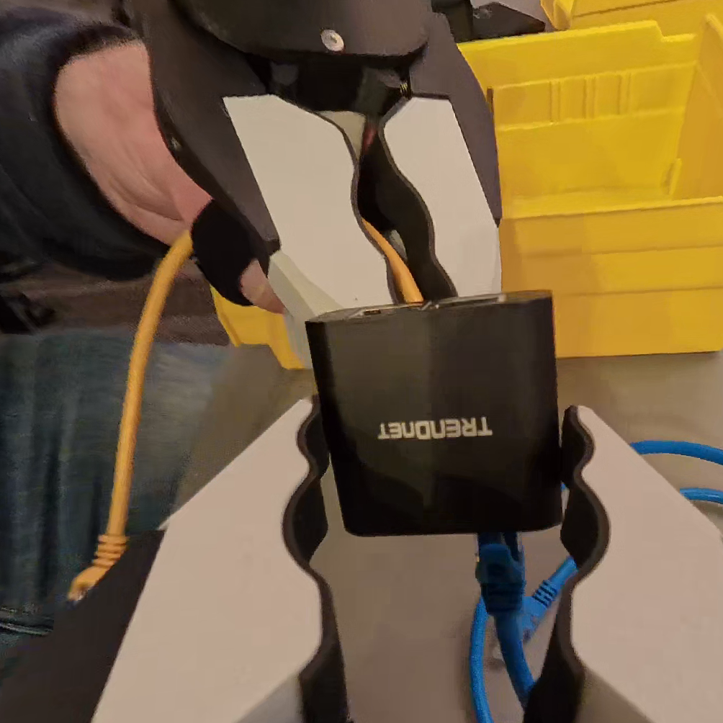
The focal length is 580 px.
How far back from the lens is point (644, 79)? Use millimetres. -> Around 406 millimetres.
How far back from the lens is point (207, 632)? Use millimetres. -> Around 73 millimetres.
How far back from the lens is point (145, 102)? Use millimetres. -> Around 208 millimetres.
